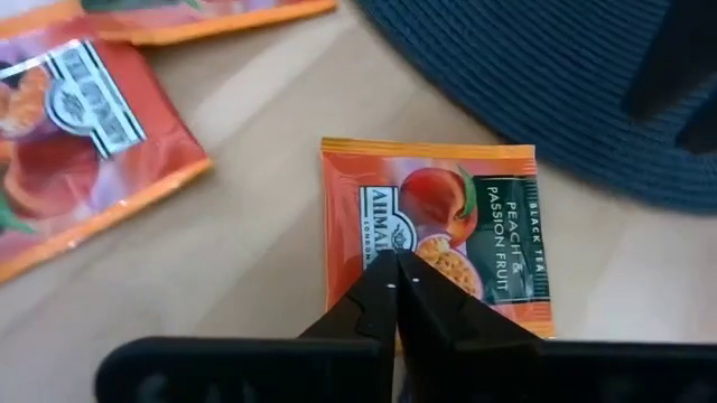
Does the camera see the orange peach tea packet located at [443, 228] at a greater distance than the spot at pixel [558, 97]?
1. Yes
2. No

2

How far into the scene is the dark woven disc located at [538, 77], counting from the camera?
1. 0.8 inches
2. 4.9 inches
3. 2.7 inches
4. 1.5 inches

2

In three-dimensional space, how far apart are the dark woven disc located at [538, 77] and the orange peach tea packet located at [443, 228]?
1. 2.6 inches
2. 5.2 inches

1

